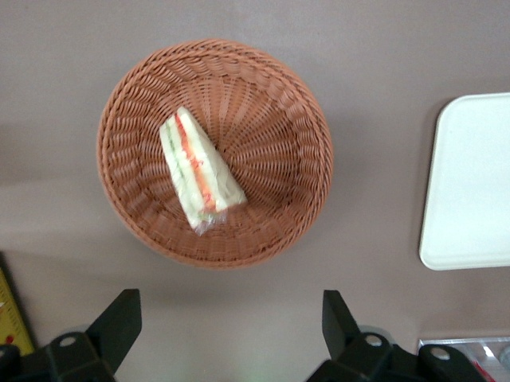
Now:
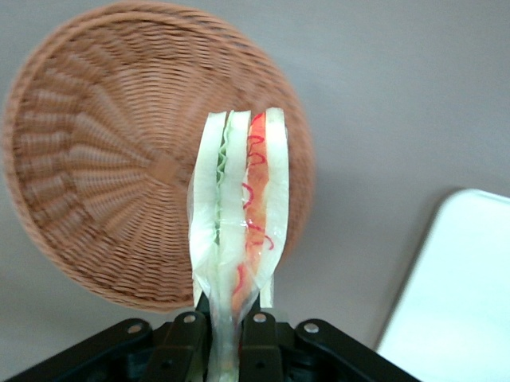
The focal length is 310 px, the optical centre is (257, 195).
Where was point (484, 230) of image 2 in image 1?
[480, 125]
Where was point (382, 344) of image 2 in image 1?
[422, 241]
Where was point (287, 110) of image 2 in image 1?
[293, 88]
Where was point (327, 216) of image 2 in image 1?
[349, 156]
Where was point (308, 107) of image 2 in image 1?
[308, 77]
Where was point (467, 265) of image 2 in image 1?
[474, 158]
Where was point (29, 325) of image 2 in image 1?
[155, 306]
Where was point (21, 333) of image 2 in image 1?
[152, 313]
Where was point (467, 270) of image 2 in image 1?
[475, 162]
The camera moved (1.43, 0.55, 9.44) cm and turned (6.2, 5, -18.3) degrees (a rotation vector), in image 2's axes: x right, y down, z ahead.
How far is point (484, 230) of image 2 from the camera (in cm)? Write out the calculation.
Same point in image 1: (480, 125)
Lens distortion: small
Corrected for the turn = (480, 125) rotated by (-6.2, -5, 18.3) degrees = (445, 226)
Shift in x = 445 - 484 = -39 px
Pixels from centre = 445 - 257 = 188 px
Depth = (focal length × move right - pixels from centre × move ahead) / shift = (310 × 1.43 - 188 × 9.44) / (-39) = (443.3 - 1774.72) / (-39) = -1331.42 / (-39) = 34.1 cm
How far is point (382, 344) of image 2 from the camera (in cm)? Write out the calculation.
Same point in image 1: (422, 241)
Lens distortion: small
Corrected for the turn = (422, 241) rotated by (-6.2, -5, 18.3) degrees = (366, 318)
Shift in y = 318 - 344 = -26 px
Pixels from centre = 318 - 195 = 123 px
Depth = (focal length × move down - pixels from centre × move ahead) / shift = (310 × 0.55 - 123 × 9.44) / (-26) = (170.5 - 1161.12) / (-26) = -990.62 / (-26) = 38.1 cm
